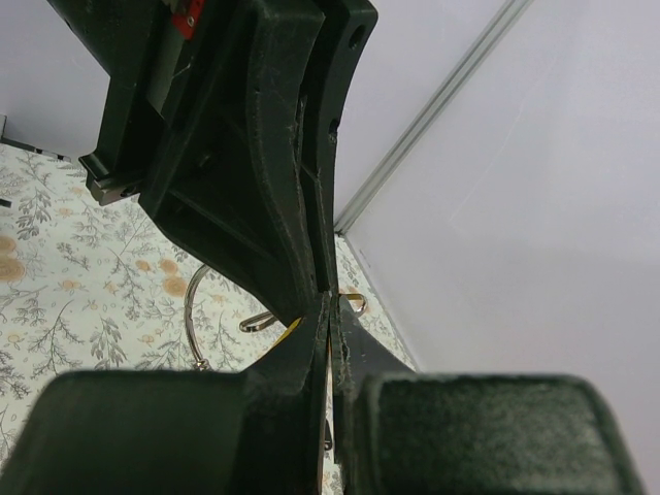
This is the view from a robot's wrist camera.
Prompt: I wonder if point (517, 136) is further away from the camera than point (124, 376). (Y/N)
Response: Y

Prompt: How much distance separates the camera from point (457, 147)? Roughly is fine.
Response: Point (457, 147) sits about 34 inches away.

Prompt: If you measured from the camera, would point (161, 426) or point (522, 277) be closer?
Response: Point (161, 426), by the look of it.

